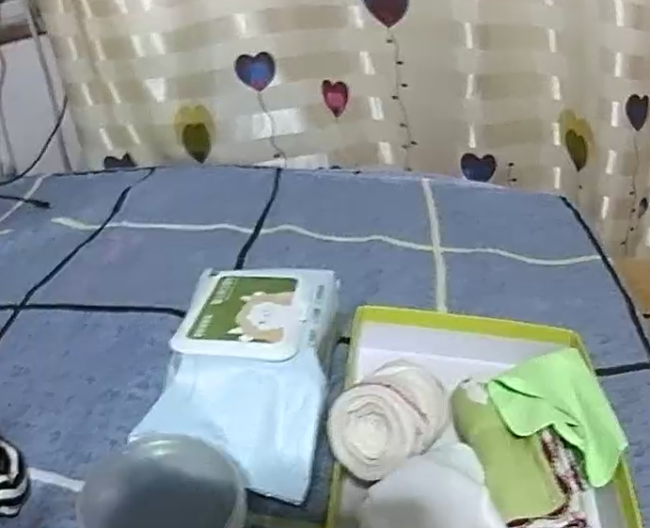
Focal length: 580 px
Q: How far back from the spot at pixel (620, 315) is the spot at pixel (335, 237) along the optical axis? Give it in centimeters. Just the number.
A: 10.9
Q: Of the spot at pixel (113, 168) and the spot at pixel (584, 222), which is a longer way from the camera?
A: spot at pixel (113, 168)
Q: Depth to the spot at pixel (473, 478), please. Give it in centimeters. Just the number.
A: 23.6
Q: Which object has the greater depth, the spot at pixel (571, 118) or the spot at pixel (466, 401)?
A: spot at pixel (571, 118)
Q: How distant is the spot at pixel (113, 168) from the spot at pixel (473, 478)? Give it in centimeters. Just the number.
A: 62.1
Q: Measure the straight-line distance from the spot at pixel (335, 237) to the spot at pixel (466, 401). Give it in centimeters. Just the number.
A: 25.3
